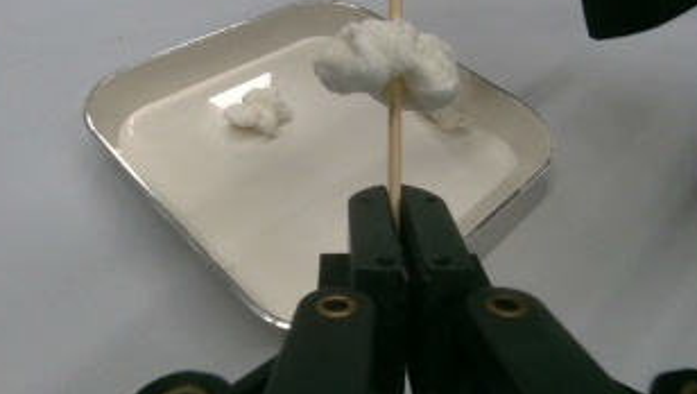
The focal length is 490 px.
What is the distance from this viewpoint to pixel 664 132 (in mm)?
249

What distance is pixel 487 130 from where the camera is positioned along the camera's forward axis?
9.00 inches

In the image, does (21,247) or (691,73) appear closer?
(21,247)

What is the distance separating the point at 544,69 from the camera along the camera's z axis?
27.6cm

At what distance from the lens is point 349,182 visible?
199 mm

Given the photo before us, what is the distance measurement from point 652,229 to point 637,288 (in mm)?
35

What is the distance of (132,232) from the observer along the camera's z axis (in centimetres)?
17.4

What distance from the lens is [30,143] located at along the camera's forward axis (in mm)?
196

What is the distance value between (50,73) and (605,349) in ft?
0.842

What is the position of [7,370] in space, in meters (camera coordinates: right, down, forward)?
(-0.098, 0.050, 0.138)

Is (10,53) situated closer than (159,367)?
No

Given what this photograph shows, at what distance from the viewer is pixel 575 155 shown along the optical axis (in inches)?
9.02

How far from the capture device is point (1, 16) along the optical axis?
251 millimetres

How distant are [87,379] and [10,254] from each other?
0.183 ft

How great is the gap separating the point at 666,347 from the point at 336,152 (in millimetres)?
140

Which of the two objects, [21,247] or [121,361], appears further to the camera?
[21,247]

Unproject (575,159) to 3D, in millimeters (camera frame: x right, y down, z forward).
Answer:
(105, -17, 228)
